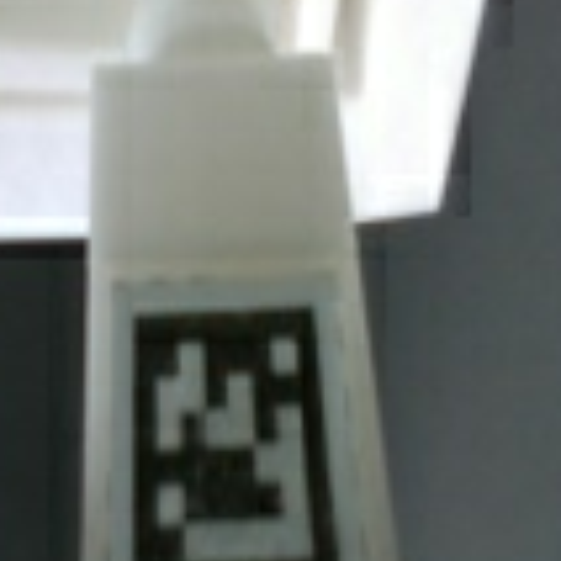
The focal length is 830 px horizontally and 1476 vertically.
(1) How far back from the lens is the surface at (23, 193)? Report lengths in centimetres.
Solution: Close to 16.5 centimetres.
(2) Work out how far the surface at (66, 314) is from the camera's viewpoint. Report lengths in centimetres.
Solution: I'd estimate 22.4 centimetres.
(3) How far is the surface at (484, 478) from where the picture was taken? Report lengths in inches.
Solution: Around 10.8 inches.
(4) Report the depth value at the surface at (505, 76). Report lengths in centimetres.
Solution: Depth: 20.7 centimetres.
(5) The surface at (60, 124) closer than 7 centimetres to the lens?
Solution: no
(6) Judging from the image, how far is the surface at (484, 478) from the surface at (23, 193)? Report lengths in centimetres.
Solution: Around 16.5 centimetres.
